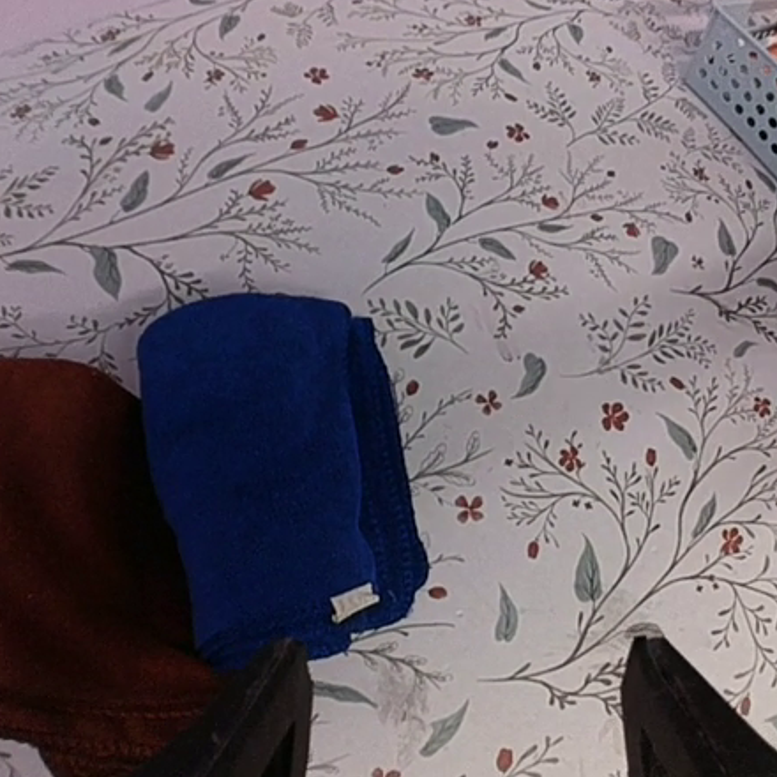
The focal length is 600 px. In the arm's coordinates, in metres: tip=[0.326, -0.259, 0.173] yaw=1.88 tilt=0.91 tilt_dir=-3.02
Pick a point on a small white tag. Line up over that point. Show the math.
Small white tag: pixel (355, 601)
Where the gripper would land: (379, 643)
Gap right in the picture: about -0.013 m
Gap up in the picture: about 0.017 m
Picture right, in the arm's axes = (cos(yaw), sin(yaw)) = (cos(1.88), sin(1.88)) = (-0.304, 0.953)
Picture up, in the arm's axes = (-sin(yaw), cos(yaw)) = (-0.953, -0.304)
Move = gap right * picture right + gap up * picture up = -0.013 * (-0.304, 0.953) + 0.017 * (-0.953, -0.304) = (-0.012, -0.018) m
Target = tip + move = (0.326, -0.259) + (-0.012, -0.018) = (0.314, -0.277) m
Length of the move = sqrt((-0.012)^2 + (-0.018)^2) = 0.022 m
Lined up before moving (within 0.02 m)? 0.022 >= 0.02, so no
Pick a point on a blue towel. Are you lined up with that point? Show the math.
Blue towel: pixel (269, 408)
Where the gripper would land: (379, 643)
Gap right in the picture: about -0.050 m
Gap up in the picture: about 0.084 m
Picture right, in the arm's axes = (cos(yaw), sin(yaw)) = (cos(1.88), sin(1.88)) = (-0.304, 0.953)
Picture up, in the arm's axes = (-sin(yaw), cos(yaw)) = (-0.953, -0.304)
Move = gap right * picture right + gap up * picture up = -0.050 * (-0.304, 0.953) + 0.084 * (-0.953, -0.304) = (-0.065, -0.073) m
Target = tip + move = (0.326, -0.259) + (-0.065, -0.073) = (0.261, -0.332) m
Length of the move = sqrt((-0.065)^2 + (-0.073)^2) = 0.098 m
Lined up (within 0.02 m)? 0.098 >= 0.02, so no
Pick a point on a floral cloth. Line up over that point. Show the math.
Floral cloth: pixel (645, 373)
Where the gripper would land: (379, 643)
Gap right in the picture: about 0.141 m
Gap up in the picture: about 0.142 m
Picture right, in the arm's axes = (cos(yaw), sin(yaw)) = (cos(1.88), sin(1.88)) = (-0.304, 0.953)
Picture up, in the arm's axes = (-sin(yaw), cos(yaw)) = (-0.953, -0.304)
Move = gap right * picture right + gap up * picture up = 0.141 * (-0.304, 0.953) + 0.142 * (-0.953, -0.304) = (-0.178, 0.091) m
Target = tip + move = (0.326, -0.259) + (-0.178, 0.091) = (0.148, -0.168) m
Length of the move = sqrt((-0.178)^2 + 0.091^2) = 0.200 m
Lined up before moving (within 0.02 m)? 0.200 >= 0.02, so no
